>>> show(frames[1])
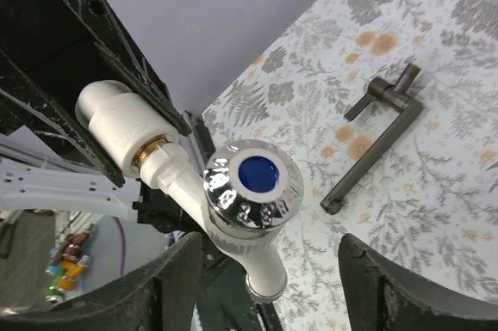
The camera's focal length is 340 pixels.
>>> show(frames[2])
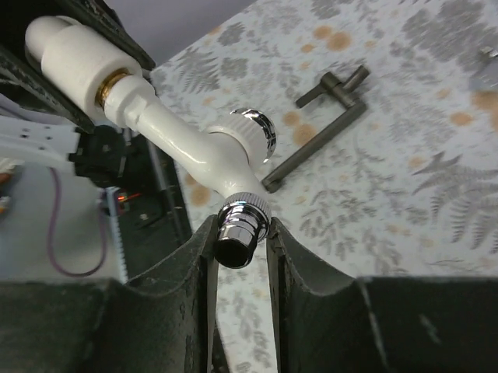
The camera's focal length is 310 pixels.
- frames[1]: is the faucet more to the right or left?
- right
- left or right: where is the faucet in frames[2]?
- left
